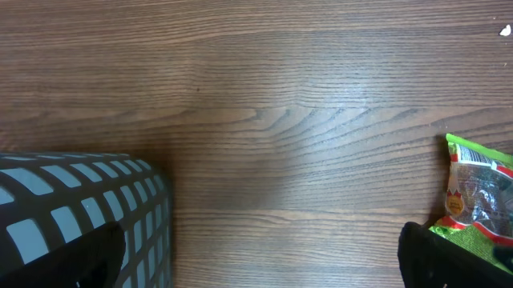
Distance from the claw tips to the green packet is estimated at 314 mm.
